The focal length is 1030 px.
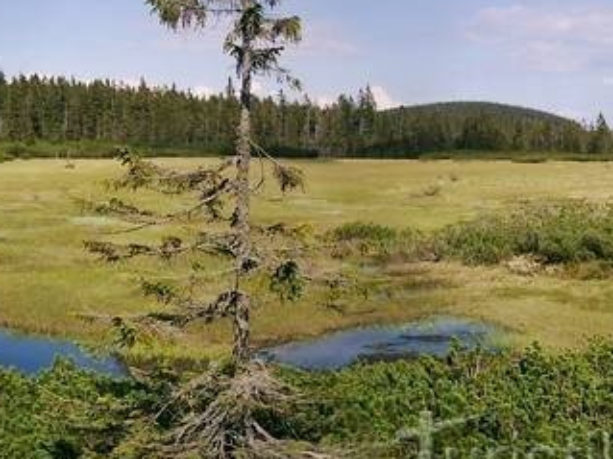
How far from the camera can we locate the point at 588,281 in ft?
152

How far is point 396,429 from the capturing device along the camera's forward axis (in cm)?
1833

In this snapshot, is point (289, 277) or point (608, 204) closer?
point (289, 277)

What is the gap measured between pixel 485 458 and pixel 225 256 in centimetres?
544

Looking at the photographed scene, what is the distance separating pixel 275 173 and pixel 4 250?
39152 mm

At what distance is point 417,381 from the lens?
69.2ft

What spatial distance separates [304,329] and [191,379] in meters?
21.7

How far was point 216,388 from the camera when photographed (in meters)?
15.2

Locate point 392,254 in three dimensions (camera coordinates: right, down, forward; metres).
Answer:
(4.20, 1.23, 51.93)

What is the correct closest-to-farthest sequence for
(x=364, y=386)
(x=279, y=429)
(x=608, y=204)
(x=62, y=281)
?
(x=279, y=429) < (x=364, y=386) < (x=62, y=281) < (x=608, y=204)

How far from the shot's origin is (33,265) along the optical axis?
46580mm

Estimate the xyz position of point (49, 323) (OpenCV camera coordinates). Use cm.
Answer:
(-895, 330, 3508)

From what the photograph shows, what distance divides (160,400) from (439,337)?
22101 mm

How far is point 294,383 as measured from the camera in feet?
65.6

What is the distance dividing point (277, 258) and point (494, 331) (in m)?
24.6

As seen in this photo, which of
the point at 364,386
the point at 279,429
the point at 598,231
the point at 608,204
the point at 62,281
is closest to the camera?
the point at 279,429

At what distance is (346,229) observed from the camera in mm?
55574

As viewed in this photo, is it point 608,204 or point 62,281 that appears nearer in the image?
point 62,281

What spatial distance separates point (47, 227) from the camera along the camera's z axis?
2349 inches

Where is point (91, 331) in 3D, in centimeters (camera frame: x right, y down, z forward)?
(-713, 339, 3358)

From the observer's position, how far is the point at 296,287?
14.5 meters

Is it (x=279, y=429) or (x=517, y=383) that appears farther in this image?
(x=517, y=383)

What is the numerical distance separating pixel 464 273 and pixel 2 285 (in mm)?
20945
